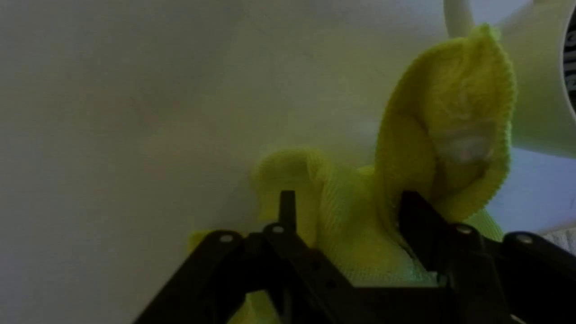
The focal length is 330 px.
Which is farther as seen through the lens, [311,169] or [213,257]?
[311,169]

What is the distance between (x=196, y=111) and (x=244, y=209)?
0.071m

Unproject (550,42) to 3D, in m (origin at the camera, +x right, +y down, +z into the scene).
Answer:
(0.091, -0.043, 0.116)

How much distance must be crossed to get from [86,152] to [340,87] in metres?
0.170

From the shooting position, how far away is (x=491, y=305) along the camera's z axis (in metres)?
0.078

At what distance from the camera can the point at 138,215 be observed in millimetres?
219

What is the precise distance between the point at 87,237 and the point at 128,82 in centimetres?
10.6

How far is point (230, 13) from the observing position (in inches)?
8.23

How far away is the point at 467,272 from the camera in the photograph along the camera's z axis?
92mm

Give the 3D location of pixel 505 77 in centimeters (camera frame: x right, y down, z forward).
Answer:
(6.9, -2.8, 10.6)

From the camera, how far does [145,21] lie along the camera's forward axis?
208 mm

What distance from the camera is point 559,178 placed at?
0.229 meters

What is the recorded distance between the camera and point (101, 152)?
0.214m

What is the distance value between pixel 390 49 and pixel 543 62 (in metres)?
0.107

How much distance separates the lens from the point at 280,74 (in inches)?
8.41

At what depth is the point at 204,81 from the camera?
0.212 meters

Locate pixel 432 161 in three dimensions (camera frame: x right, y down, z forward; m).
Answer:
(0.062, -0.001, 0.144)

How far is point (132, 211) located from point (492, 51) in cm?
21.4

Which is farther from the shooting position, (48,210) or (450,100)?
(48,210)

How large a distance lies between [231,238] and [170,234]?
123mm

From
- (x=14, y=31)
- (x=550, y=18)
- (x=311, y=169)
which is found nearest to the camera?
(x=550, y=18)

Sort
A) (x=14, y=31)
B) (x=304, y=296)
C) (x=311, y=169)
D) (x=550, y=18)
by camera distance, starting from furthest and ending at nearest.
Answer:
(x=14, y=31) > (x=311, y=169) > (x=550, y=18) > (x=304, y=296)

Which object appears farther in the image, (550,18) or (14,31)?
(14,31)
